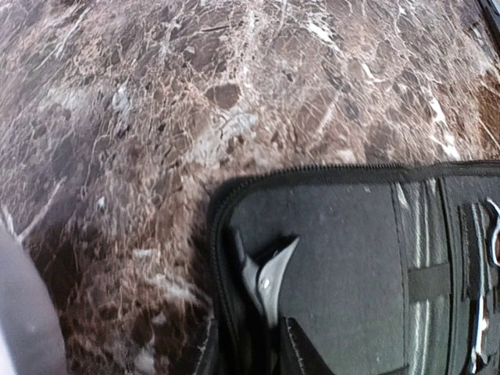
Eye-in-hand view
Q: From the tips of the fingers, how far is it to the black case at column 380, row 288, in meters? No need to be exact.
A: Roughly 0.06 m.
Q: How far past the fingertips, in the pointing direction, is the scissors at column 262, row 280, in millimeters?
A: Roughly 18 mm.
